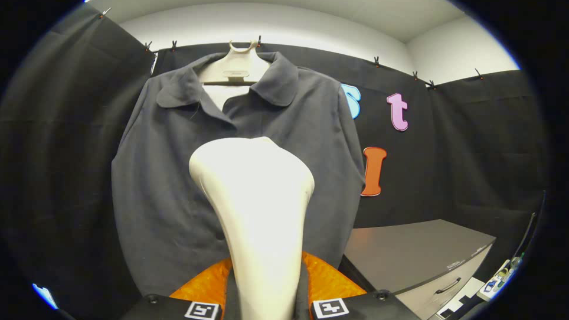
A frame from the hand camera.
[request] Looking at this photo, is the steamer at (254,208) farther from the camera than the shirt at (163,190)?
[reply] no
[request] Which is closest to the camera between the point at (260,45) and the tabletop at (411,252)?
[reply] the tabletop at (411,252)
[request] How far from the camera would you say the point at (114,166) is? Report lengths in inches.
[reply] Around 9.8 in.
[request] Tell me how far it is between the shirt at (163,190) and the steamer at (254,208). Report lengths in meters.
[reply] Roughly 0.249 m in a straight line.
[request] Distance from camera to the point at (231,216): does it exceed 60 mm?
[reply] yes
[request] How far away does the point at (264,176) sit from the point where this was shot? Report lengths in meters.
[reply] Somewhere near 0.125 m.
